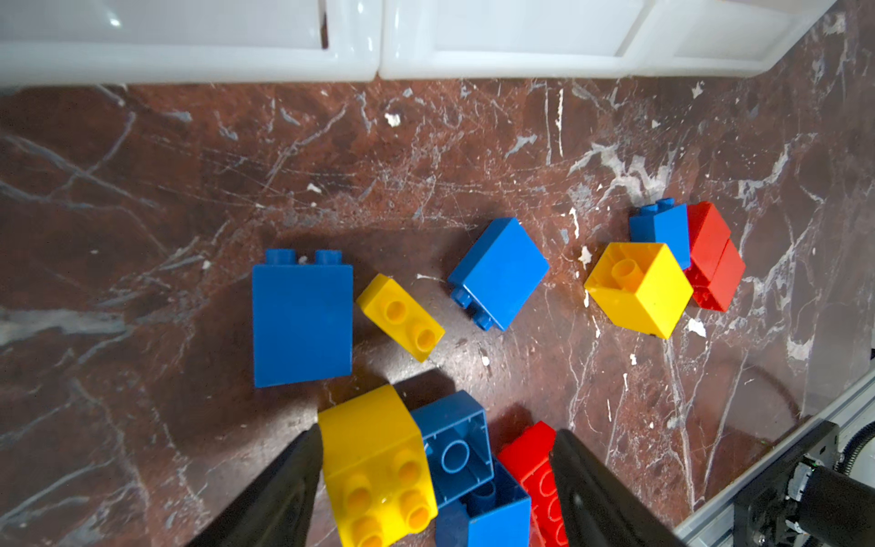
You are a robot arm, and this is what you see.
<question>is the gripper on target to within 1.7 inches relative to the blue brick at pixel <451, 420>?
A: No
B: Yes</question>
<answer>B</answer>
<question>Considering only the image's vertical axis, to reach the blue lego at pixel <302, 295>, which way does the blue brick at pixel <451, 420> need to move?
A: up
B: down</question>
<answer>A</answer>
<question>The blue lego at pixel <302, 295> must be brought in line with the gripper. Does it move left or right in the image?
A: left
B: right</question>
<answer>B</answer>
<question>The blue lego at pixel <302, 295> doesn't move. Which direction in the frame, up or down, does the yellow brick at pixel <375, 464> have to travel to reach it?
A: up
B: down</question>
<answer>A</answer>
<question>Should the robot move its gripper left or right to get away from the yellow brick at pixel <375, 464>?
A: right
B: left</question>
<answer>A</answer>
